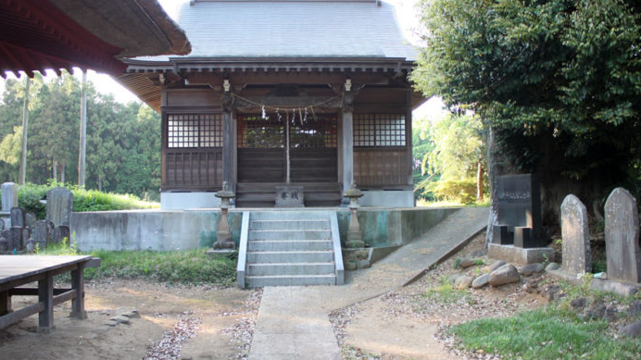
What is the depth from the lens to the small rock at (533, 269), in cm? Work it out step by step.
Edge pixels: (519, 272), (544, 266)
Physical size parallel to the image plane ≈ 39.4 cm
Apparent size = √((544 − 519)² + (272 − 266)²) = 26 px
Focal length ≈ 480 px
Depth = focal length × physical size / apparent size = 480 × 39.4 / 26 = 727.4 cm
